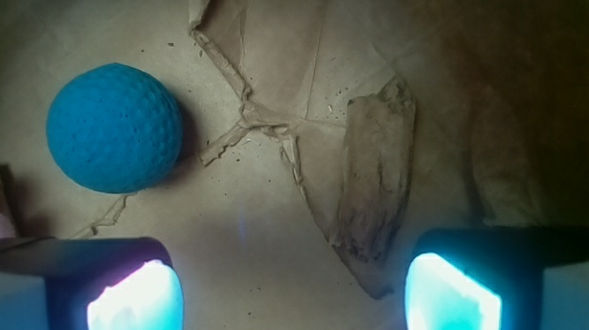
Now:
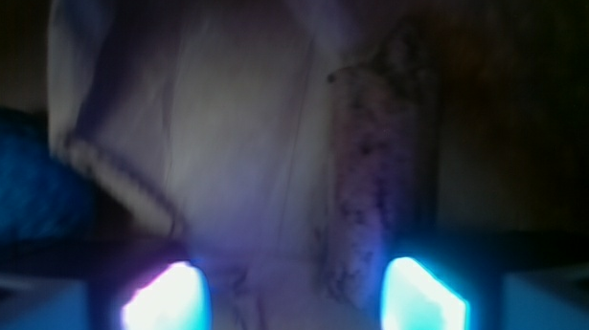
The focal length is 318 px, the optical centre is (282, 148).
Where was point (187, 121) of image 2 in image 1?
[253, 32]
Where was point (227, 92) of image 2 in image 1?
[276, 16]
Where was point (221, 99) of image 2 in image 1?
[272, 20]
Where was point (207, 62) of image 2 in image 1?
out of view
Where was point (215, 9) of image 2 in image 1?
out of view
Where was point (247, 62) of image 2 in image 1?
out of view
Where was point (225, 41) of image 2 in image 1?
out of view
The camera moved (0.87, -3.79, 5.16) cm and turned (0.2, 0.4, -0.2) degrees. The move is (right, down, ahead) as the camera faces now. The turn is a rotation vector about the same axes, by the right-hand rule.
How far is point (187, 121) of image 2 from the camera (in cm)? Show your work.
In image 1: (253, 32)
Lens distortion: small
Without the rotation = (253, 32) rotated by (-0.2, -0.4, 0.2) degrees = (251, 33)
Parallax in y = 33 − 121 = -88 px
Pixels from centre = 33 − 148 = -115 px
Depth = (focal length × move down − pixels from centre × move ahead) / parallax = (318 × (-3.79) − (-115) × 5.16) / (-88) = (-1205.22 − (-593.4)) / (-88) = -611.82 / (-88) = 7.0 cm
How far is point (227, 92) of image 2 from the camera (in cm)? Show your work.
In image 1: (276, 16)
Lens distortion: small
Without the rotation = (276, 16) rotated by (-0.2, -0.4, 0.2) degrees = (274, 17)
Parallax in y = 17 − 92 = -75 px
Pixels from centre = 17 − 148 = -131 px
Depth = (focal length × move down − pixels from centre × move ahead) / parallax = (318 × (-3.79) − (-131) × 5.16) / (-75) = (-1205.22 − (-675.96)) / (-75) = -529.26 / (-75) = 7.1 cm
